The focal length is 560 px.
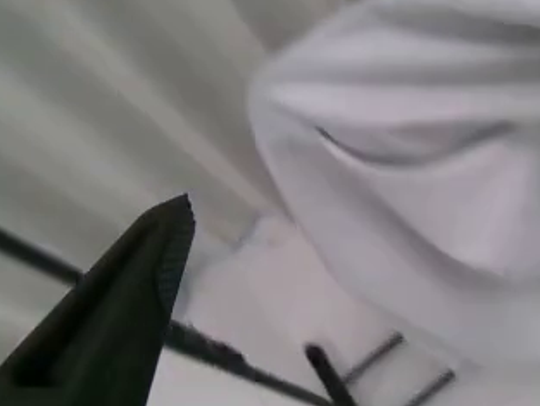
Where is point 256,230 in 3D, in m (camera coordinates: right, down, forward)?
(-0.031, 0.079, 1.604)

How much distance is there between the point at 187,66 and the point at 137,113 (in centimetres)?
14.2

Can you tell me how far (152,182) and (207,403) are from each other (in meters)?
0.56

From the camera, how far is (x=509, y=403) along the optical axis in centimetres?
106.4

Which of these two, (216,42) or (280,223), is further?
(280,223)

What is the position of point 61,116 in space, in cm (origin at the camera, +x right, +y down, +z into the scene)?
(-38.9, -16.3, 115.0)

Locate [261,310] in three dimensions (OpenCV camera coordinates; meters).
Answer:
(-0.016, 0.279, 1.473)

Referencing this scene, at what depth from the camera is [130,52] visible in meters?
1.12

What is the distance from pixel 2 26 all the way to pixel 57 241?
0.47 metres

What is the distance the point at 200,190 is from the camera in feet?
4.66

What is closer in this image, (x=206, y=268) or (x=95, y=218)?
(x=95, y=218)

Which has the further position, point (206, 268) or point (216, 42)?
point (206, 268)

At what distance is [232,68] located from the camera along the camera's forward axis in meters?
1.26

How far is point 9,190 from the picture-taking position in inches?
47.42

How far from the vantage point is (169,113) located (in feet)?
4.05

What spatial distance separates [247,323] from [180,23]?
747mm

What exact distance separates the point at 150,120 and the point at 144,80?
0.11 m

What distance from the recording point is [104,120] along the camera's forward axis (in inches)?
47.27

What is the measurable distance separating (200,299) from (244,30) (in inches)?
29.52

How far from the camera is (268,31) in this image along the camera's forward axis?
1.22 metres

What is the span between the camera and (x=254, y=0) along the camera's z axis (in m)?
1.15
